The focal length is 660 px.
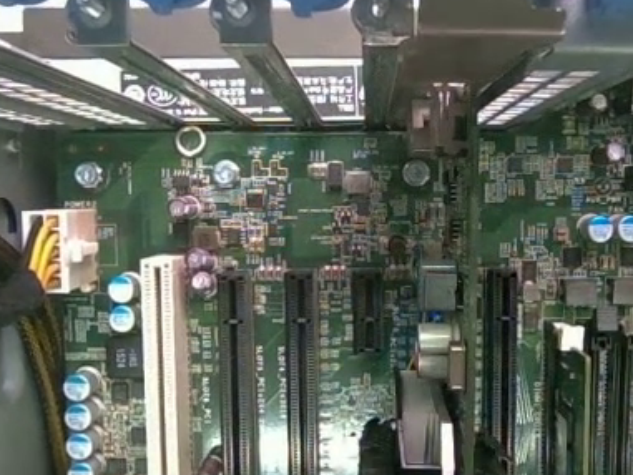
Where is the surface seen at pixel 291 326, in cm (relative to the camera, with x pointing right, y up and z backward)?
(-0.7, -2.8, -20.7)

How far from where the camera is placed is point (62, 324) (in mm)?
212

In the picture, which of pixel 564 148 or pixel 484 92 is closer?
pixel 484 92

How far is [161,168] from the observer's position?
8.17 inches

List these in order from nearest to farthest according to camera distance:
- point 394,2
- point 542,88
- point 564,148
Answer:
point 394,2 → point 542,88 → point 564,148

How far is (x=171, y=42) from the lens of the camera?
0.105m

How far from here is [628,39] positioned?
3.57 inches

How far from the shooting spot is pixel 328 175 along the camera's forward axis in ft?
0.669

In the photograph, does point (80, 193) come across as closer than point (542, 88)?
No

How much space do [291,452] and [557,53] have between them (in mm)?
155

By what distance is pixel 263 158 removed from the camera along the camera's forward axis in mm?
205

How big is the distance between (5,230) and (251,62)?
0.120 metres

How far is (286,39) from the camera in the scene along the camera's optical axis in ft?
0.331

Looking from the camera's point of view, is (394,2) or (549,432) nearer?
(394,2)

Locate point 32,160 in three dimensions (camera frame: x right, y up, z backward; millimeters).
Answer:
(-84, 23, -207)

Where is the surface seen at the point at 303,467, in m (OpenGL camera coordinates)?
(-0.004, -0.073, -0.208)

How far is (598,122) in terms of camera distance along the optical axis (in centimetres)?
19.5

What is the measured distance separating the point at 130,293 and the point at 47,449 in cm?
5.7

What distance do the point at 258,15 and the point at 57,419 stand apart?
162 mm

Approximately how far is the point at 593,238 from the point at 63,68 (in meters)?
0.152

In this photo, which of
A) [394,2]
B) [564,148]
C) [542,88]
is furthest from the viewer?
[564,148]

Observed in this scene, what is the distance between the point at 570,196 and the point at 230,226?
0.350 ft

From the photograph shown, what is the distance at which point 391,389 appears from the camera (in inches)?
8.10
